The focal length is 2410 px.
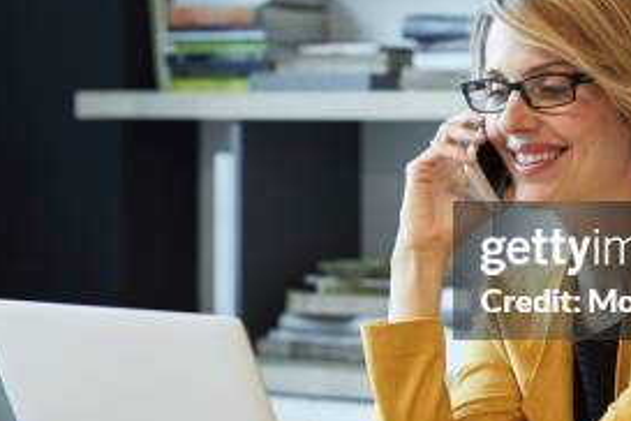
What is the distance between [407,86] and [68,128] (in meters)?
0.77

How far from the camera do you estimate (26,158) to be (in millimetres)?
4678

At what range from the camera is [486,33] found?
255cm

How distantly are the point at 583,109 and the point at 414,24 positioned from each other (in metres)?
1.69

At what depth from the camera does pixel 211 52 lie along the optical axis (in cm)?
442

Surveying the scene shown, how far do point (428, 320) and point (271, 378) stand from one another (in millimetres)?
1742

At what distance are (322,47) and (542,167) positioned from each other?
5.79 ft

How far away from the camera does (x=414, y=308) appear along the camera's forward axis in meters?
2.51

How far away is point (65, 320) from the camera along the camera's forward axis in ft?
6.99

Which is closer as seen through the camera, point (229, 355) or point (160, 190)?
point (229, 355)

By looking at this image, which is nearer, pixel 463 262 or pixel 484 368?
pixel 484 368

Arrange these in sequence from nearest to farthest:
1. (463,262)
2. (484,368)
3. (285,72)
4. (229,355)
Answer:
(229,355) < (484,368) < (463,262) < (285,72)

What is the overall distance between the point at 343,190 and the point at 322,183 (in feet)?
0.21

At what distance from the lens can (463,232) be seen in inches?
109

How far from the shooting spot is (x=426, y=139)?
4.45 m

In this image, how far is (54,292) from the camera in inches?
182

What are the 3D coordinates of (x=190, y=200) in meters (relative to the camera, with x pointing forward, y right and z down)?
(4.68, -0.24, -0.02)

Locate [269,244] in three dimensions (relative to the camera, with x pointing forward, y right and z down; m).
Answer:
(4.40, -0.08, 0.06)

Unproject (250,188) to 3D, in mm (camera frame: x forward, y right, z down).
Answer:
(4350, -117, -40)

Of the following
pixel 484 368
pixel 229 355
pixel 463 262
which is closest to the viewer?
pixel 229 355

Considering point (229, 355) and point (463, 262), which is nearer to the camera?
point (229, 355)

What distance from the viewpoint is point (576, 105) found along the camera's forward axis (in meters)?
2.48

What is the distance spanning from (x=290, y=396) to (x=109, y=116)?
663 mm
